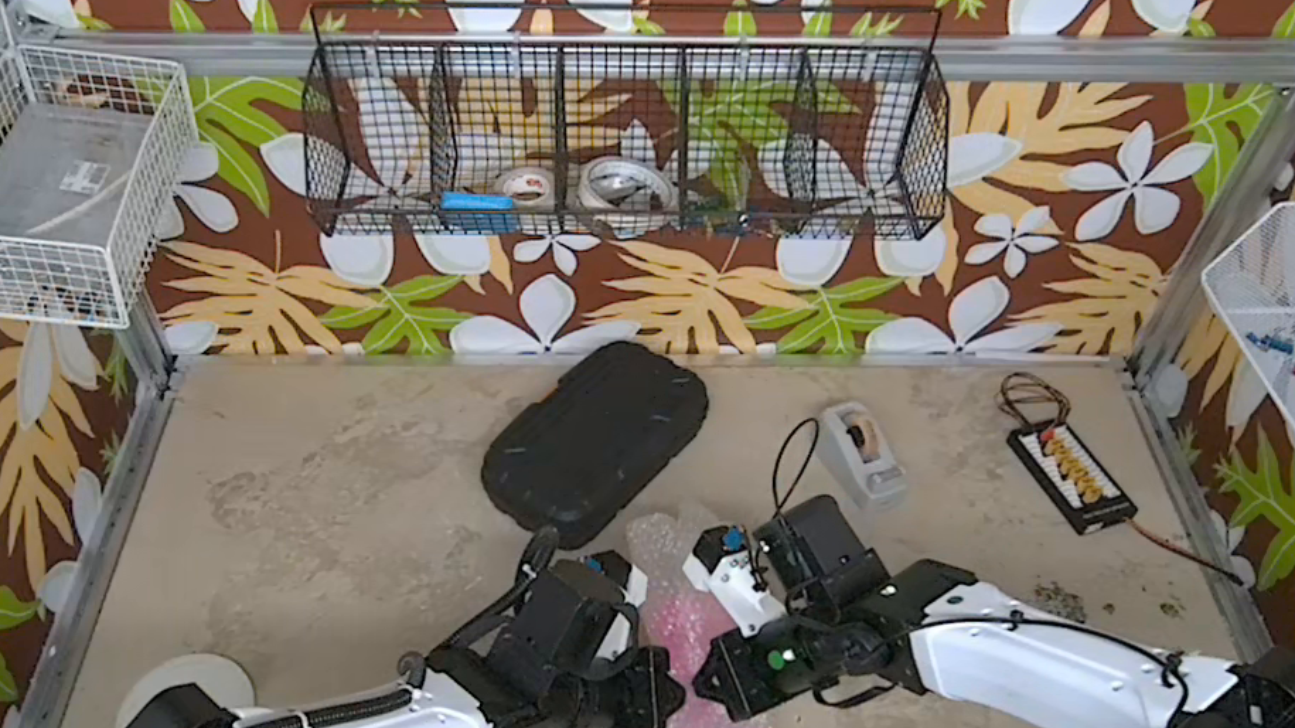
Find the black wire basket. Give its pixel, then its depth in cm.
(442, 119), 98.3 cm
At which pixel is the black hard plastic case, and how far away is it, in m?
(572, 451), 1.104 m
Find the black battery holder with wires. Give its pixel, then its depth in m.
(1035, 412), 1.152 m
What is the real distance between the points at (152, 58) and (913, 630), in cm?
80.5
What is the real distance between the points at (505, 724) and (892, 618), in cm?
25.2
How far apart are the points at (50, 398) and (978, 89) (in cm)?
96.9
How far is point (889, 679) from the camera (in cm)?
67.9
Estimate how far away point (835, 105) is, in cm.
98.0
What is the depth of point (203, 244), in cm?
114.1
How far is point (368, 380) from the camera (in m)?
1.248
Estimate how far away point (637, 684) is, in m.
0.794
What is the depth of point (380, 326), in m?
1.247
